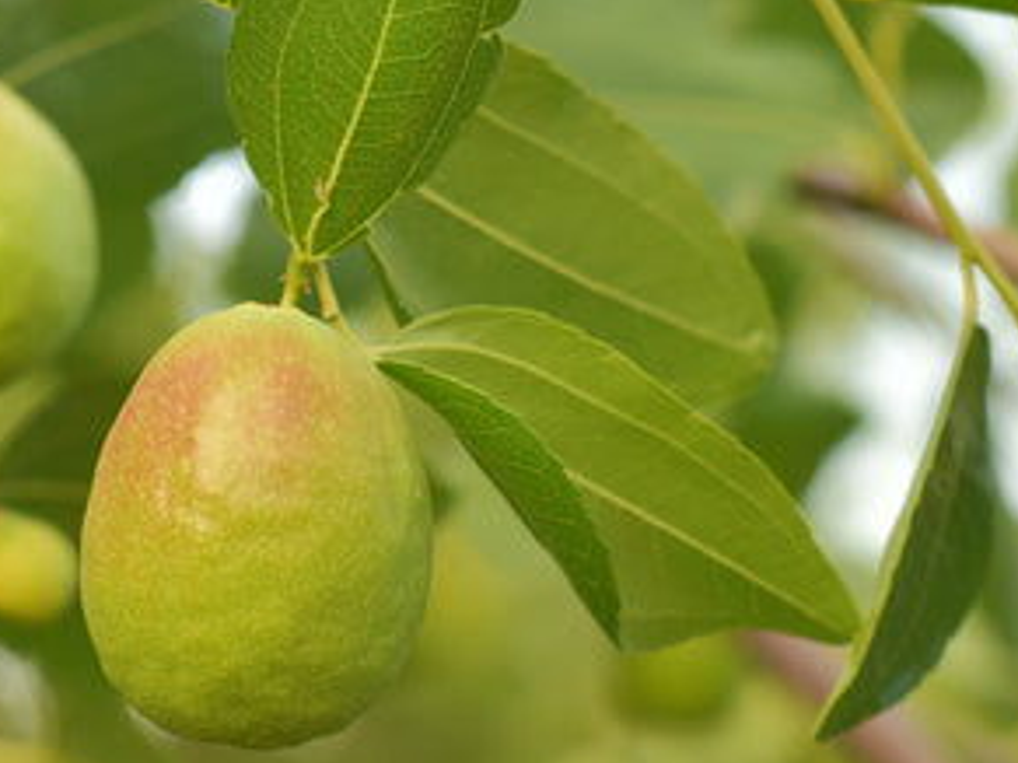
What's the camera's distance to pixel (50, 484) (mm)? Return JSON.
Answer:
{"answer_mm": 291}
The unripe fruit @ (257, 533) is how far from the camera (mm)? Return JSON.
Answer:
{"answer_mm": 199}
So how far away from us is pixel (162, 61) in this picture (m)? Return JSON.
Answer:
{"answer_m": 0.281}
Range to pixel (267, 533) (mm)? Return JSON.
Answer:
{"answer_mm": 199}
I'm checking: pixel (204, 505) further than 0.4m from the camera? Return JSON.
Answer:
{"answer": false}
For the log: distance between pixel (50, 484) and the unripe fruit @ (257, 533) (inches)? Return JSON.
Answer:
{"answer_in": 3.7}
